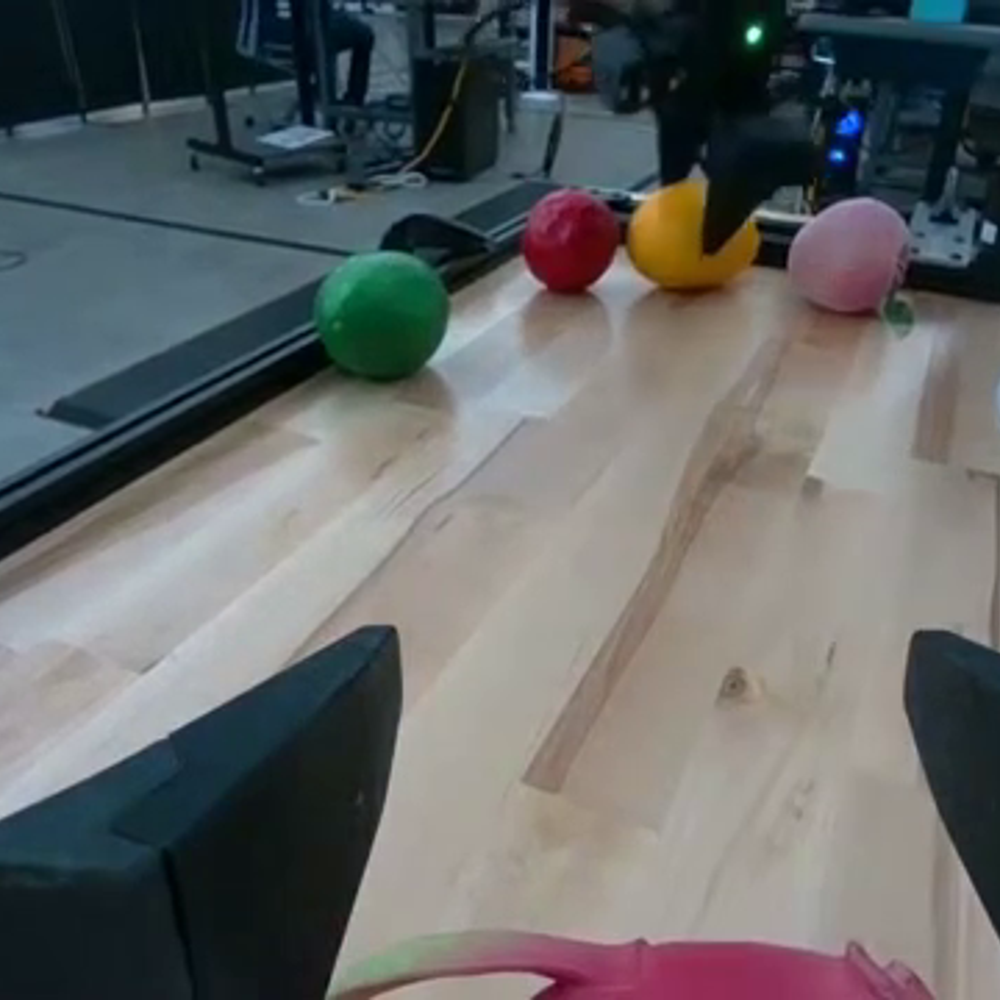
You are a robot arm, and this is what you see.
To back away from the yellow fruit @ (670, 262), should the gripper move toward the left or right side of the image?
Left.
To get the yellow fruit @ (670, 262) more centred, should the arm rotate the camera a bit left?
No.
